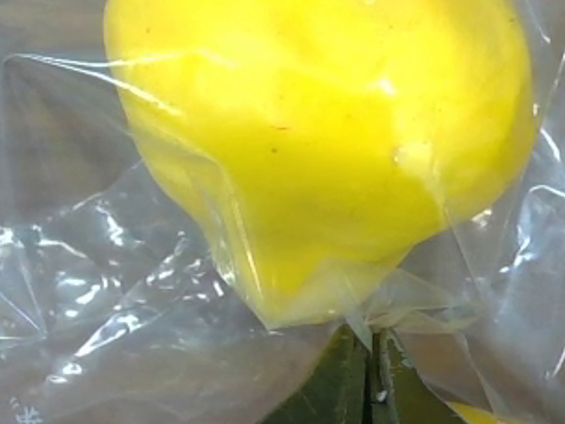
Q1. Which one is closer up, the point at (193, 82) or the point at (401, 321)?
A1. the point at (193, 82)

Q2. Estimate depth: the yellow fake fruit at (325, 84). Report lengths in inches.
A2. 5.0 inches

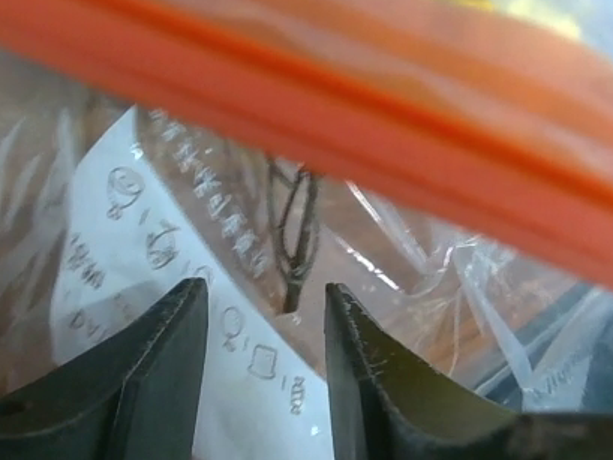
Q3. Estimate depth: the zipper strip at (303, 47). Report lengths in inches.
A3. 7.3 inches

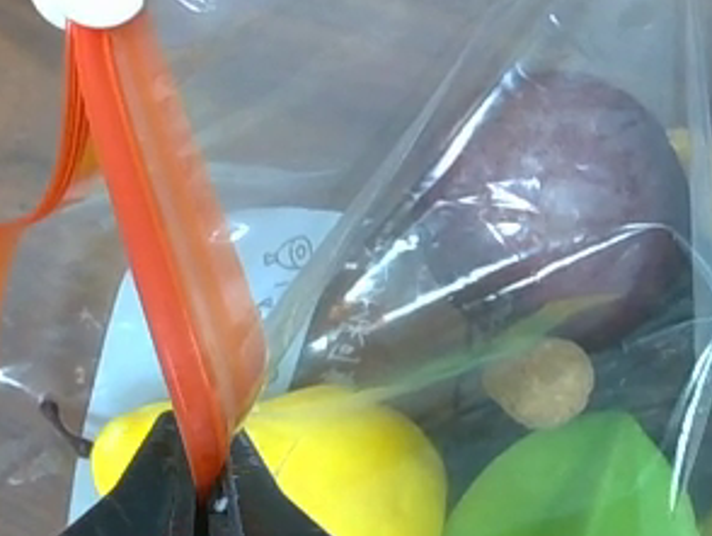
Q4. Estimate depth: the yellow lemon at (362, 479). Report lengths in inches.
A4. 8.7 inches

